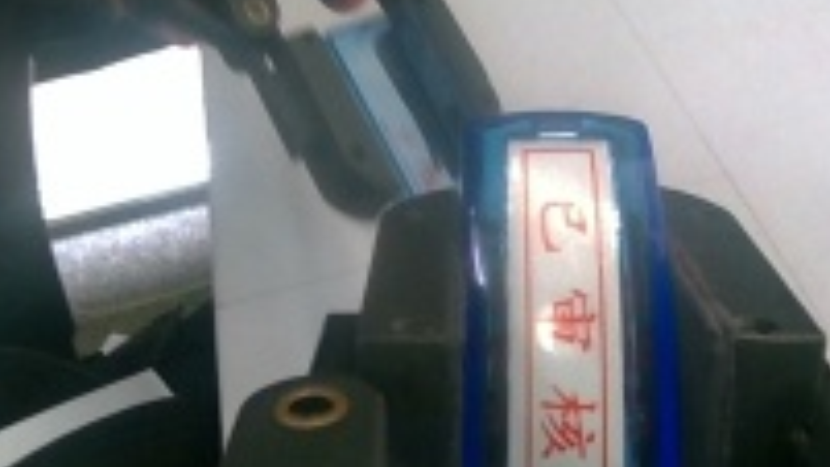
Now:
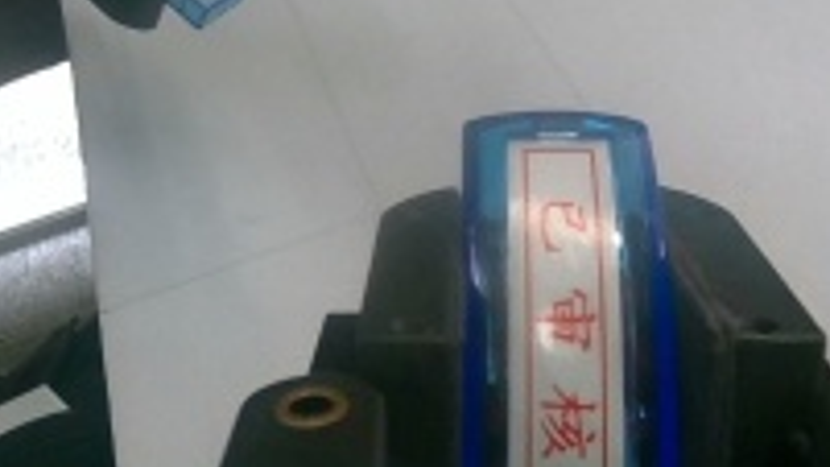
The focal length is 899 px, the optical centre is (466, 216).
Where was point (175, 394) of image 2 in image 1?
hidden
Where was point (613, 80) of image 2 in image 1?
[737, 121]
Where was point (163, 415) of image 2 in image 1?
hidden
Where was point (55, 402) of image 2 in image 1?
[160, 388]
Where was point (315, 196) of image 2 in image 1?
hidden
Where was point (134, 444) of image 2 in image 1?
hidden
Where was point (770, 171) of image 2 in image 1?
out of view
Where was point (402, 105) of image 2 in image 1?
hidden
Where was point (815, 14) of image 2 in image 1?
out of view
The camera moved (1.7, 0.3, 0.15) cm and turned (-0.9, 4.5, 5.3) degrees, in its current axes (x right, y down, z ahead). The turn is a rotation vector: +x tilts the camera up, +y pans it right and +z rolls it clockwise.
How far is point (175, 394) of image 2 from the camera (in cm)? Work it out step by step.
Match in image 1: hidden, so can't triangulate
Estimated depth ≈ 29.4 cm
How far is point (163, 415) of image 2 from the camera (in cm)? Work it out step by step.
Match in image 1: hidden, so can't triangulate
Estimated depth ≈ 28.9 cm
